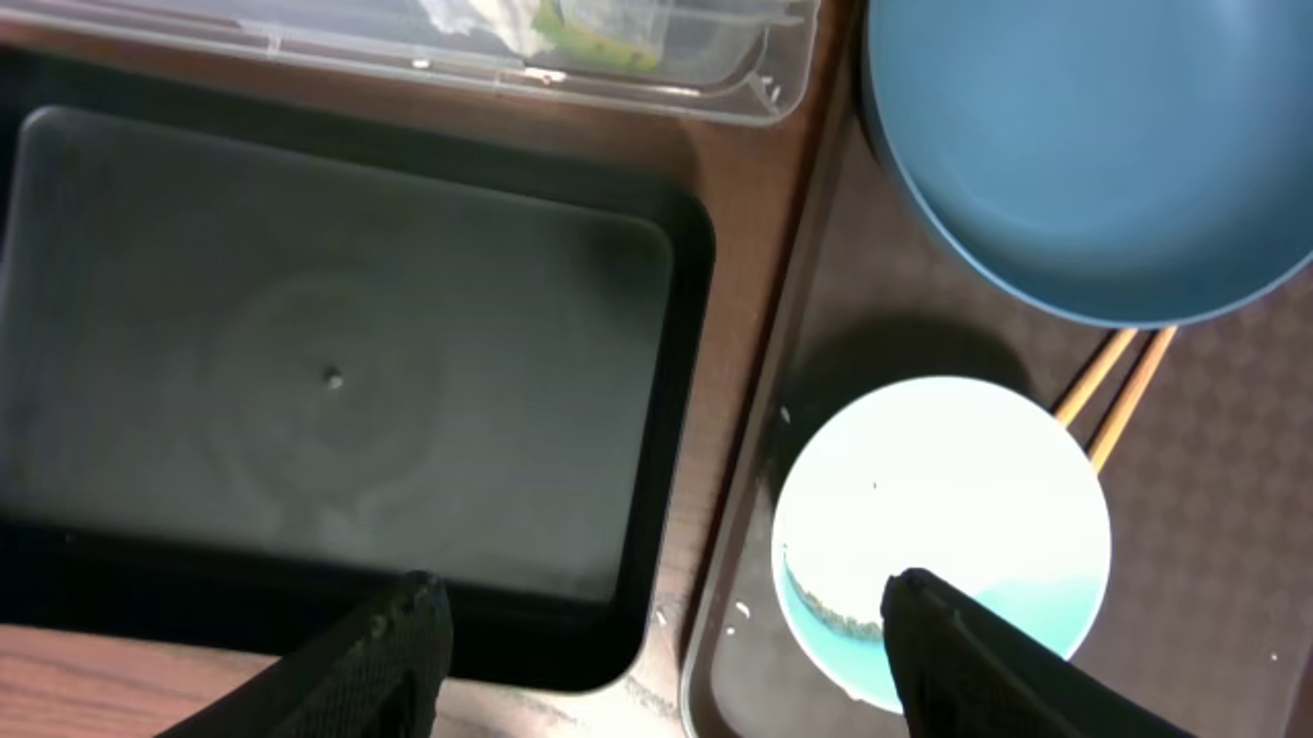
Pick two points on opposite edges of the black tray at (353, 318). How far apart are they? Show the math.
Real size ≈ 19.5 cm
Opposite edges: (264, 651), (363, 123)
Apparent size = √((363 − 264)² + (651 − 123)²) = 537 px
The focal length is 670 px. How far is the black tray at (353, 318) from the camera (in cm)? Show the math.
Distance from the camera = focal length × real size / apparent size = 670 × 19.5 / 537 = 24.3 cm
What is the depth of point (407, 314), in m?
0.266
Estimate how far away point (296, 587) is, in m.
0.269
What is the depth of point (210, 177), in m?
0.257
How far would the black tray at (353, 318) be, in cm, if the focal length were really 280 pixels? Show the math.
Distance from the camera = focal length × real size / apparent size = 280 × 19.5 / 537 = 10.2 cm
